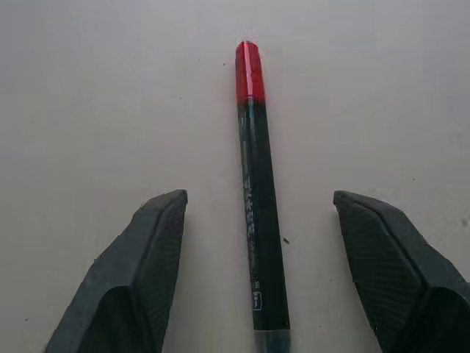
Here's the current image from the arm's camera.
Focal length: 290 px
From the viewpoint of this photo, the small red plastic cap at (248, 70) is 0.12 m away.
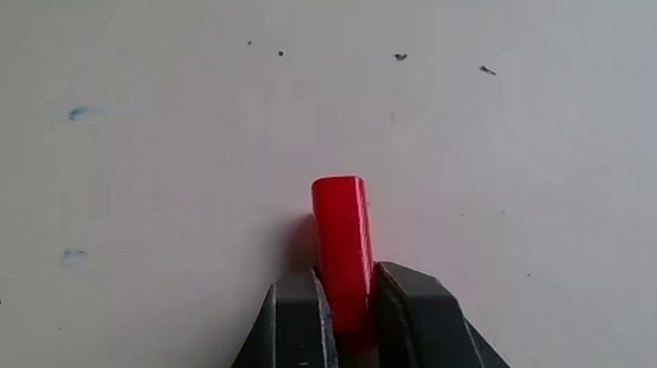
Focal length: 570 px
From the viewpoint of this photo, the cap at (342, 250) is 0.10 m away.
